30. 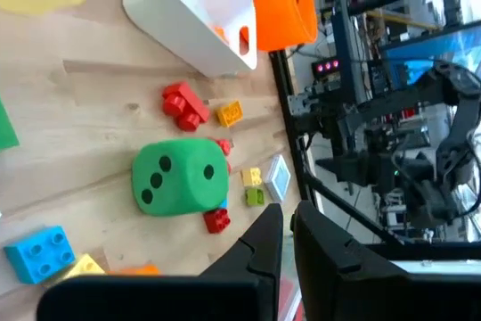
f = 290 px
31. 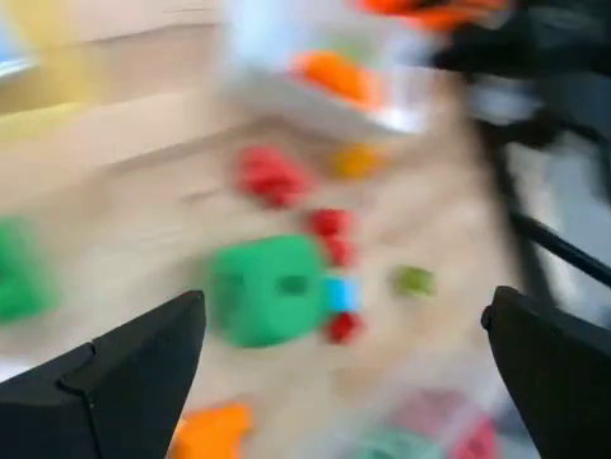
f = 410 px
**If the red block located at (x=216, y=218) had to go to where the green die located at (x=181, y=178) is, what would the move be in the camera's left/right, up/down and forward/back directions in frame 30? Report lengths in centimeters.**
left 1.6, up 6.4, back 13.0

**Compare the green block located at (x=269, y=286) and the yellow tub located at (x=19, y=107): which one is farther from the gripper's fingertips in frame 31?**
yellow tub

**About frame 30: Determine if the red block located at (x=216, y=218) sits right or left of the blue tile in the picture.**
right

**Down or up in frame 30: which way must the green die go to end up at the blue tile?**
down

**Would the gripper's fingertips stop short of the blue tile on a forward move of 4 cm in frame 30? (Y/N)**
Y

